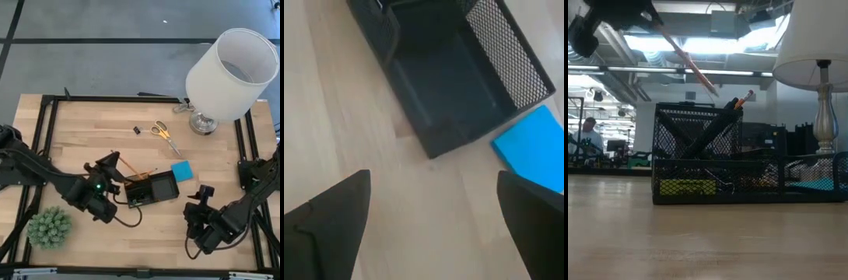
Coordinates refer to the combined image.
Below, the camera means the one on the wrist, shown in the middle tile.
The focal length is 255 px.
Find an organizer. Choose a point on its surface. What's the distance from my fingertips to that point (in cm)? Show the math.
Where the fingertips would meet: at (441, 184), depth ≈ 10.9 cm
Organizer: at (449, 70), depth ≈ 23.4 cm
Forward = object depth - fingertip depth = 23.4 - 10.9 = 12.5 cm
Right of the fingertips ≈ 2.0 cm
Down from the fingertips ≈ -8.3 cm
Straight-line distance = sqrt(forward^2 + right^2 + down^2) = sqrt(12.5^2 + 2.0^2 + (-8.3)^2) = 15.1 cm
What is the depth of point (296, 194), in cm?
16.6
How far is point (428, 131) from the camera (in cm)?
20.7
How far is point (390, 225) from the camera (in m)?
0.182
